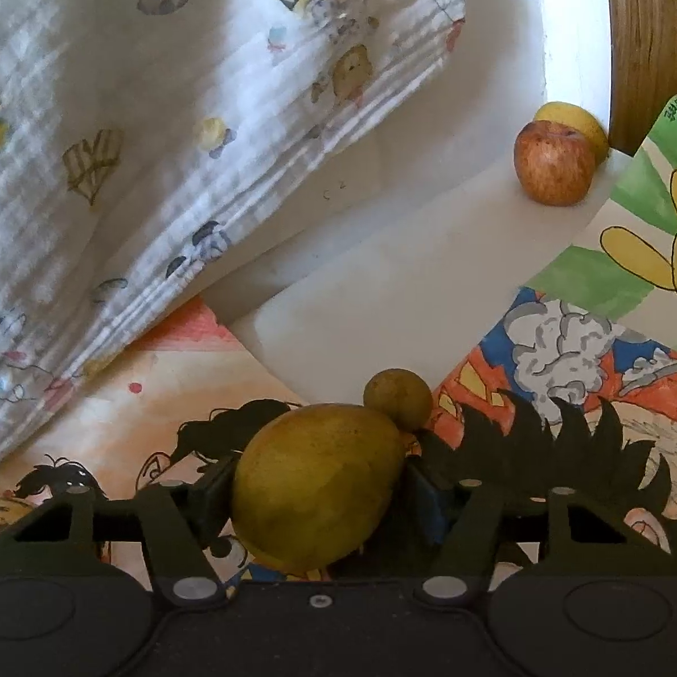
How much jaw opening does the dull olive-yellow fruit at (316, 486) require? Give it in millimeters. Return JSON.

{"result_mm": 49}

Determine whether the smaller brownish-yellow round fruit at (397, 398) or the dull olive-yellow fruit at (316, 486) is closer to the camera. Return JSON.

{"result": "dull olive-yellow fruit"}

Estimate, in the real 3D scene, the distance from the dull olive-yellow fruit at (316, 486) to the yellow fruit at (579, 120). Give it in millimeters. Return JSON.

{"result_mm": 341}

Work out which of the drawings and the red-orange speckled apple is closer to the camera. Return JSON.

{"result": "drawings"}

